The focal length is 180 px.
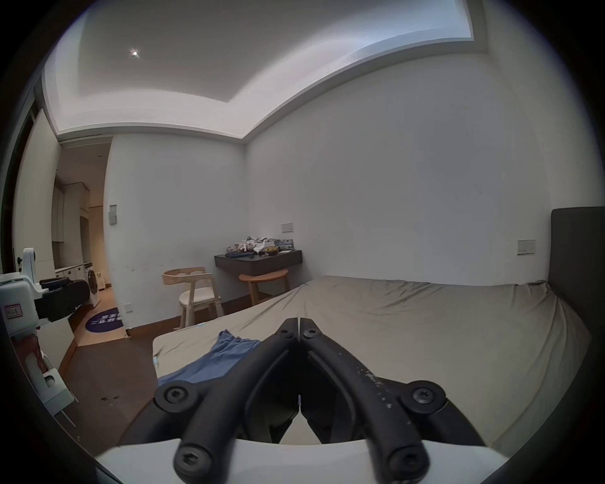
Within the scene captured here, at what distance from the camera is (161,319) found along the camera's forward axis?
1500 mm

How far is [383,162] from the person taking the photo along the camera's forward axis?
46.98 inches

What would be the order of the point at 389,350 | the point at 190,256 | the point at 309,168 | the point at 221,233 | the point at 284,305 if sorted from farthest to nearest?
the point at 221,233 > the point at 190,256 > the point at 309,168 > the point at 284,305 > the point at 389,350

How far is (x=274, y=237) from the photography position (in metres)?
2.138

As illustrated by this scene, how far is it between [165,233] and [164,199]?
1.295ft

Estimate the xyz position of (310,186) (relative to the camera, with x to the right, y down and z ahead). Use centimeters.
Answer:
(7.7, -55.1, 169.0)

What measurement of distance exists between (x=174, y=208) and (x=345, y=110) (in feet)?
6.783

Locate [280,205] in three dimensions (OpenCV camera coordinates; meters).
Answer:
(-0.247, -0.421, 2.002)

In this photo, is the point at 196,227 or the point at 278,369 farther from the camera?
the point at 196,227

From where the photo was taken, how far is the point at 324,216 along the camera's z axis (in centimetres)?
163.1

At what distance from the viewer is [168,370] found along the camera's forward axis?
1.426ft

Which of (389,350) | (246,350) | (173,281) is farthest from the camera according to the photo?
(173,281)

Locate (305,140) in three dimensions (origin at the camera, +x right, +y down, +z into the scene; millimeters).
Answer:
(33, -1046, 1651)

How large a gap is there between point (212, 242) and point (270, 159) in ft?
4.122

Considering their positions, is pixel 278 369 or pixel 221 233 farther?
pixel 221 233

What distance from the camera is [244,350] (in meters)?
0.605

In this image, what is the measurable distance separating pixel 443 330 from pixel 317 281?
1099 mm

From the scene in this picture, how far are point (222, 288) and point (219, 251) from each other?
0.480 meters

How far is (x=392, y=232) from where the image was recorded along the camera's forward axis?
4.034 ft

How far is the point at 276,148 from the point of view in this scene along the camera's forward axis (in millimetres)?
1952

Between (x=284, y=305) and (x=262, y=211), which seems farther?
(x=262, y=211)

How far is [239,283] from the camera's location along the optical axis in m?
2.313

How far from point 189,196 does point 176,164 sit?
44.1 centimetres
